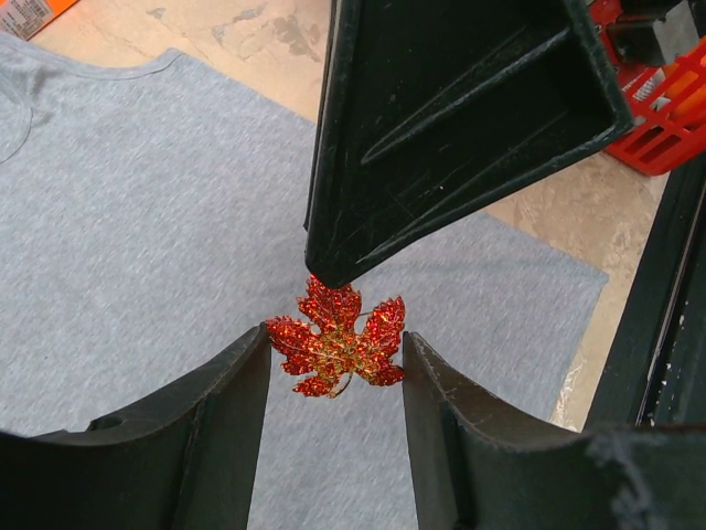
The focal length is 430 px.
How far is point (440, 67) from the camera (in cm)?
9.2
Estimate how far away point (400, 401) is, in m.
0.305
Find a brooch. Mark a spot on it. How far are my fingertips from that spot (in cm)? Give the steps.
Where the fingertips would meet: pixel (336, 339), depth ≈ 14.8 cm
Brooch: pixel (337, 340), depth ≈ 13.6 cm
Ahead = object depth - fingertip depth = 13.6 - 14.8 = -1.2 cm
Right of the fingertips ≈ 0.1 cm
Down from the fingertips ≈ -0.2 cm
Straight-line distance = √(ahead² + right² + down²) = √((-1.2)² + 0.1² + (-0.2)²) = 1.2 cm
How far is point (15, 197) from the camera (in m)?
0.349
